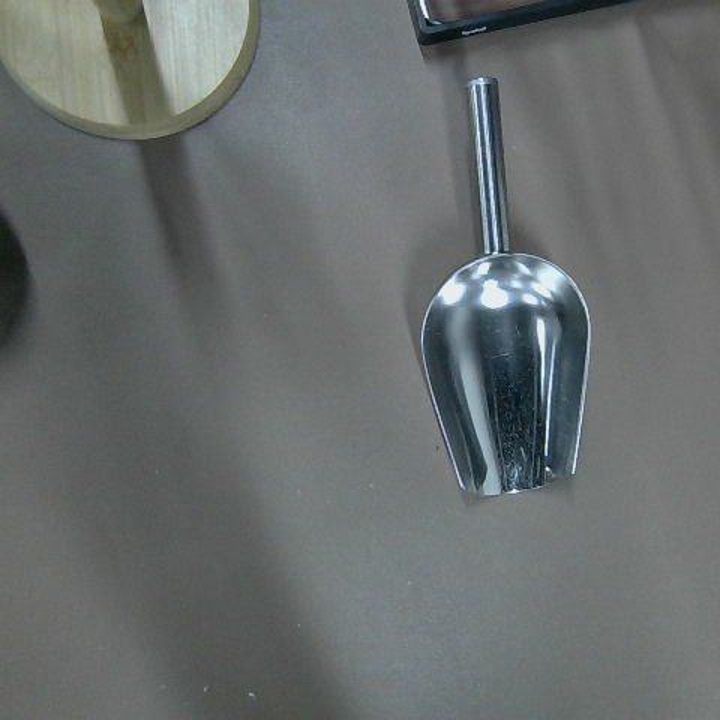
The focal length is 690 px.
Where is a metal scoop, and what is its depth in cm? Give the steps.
Position in the image: (507, 321)
Edges: (443, 286), (575, 286)
Size in pixels = 575 - 443 = 132 px
True size ≈ 7.3 cm
Distance = focal length × true size / size in pixels = 690 × 7.3 / 132 = 38.2 cm
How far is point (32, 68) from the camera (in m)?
0.385
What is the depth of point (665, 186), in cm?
44.0
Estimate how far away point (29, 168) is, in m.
0.395
